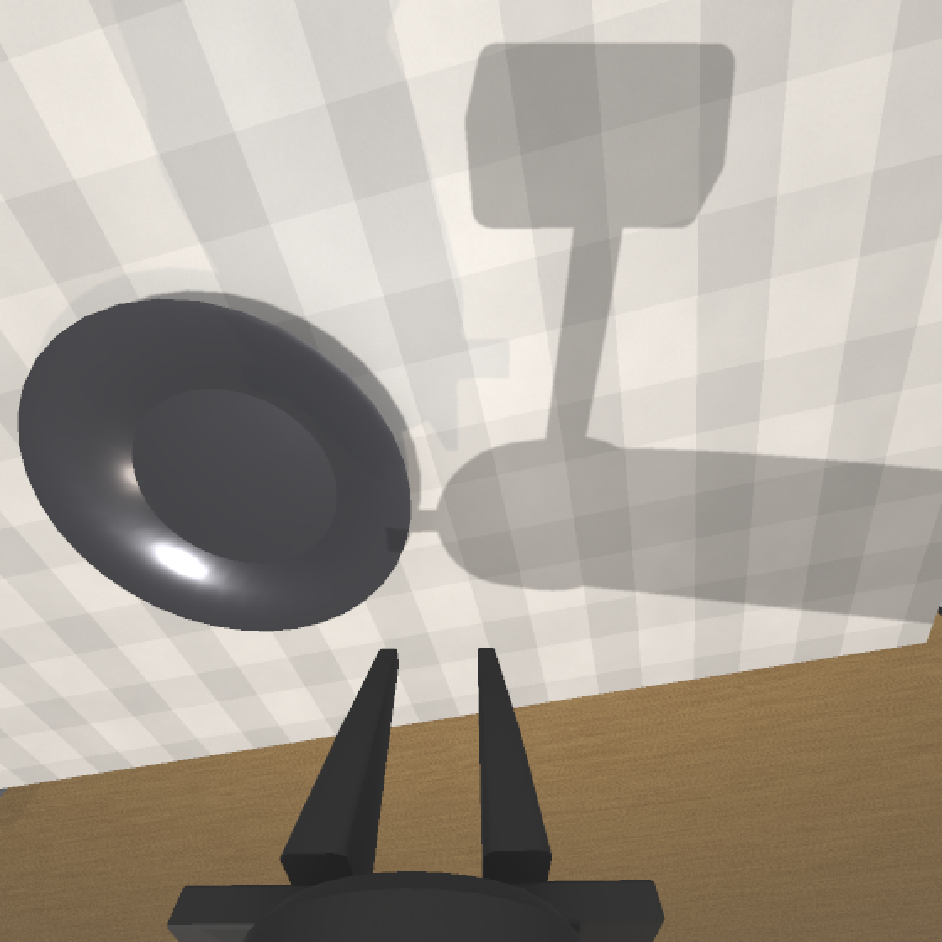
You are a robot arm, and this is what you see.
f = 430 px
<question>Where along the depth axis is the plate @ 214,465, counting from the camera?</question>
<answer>About 181 mm.</answer>
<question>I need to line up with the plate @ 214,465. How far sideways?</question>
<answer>97 mm to the left.</answer>
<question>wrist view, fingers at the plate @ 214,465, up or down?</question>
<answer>Up.</answer>
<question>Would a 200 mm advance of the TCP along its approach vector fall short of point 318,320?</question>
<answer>No.</answer>
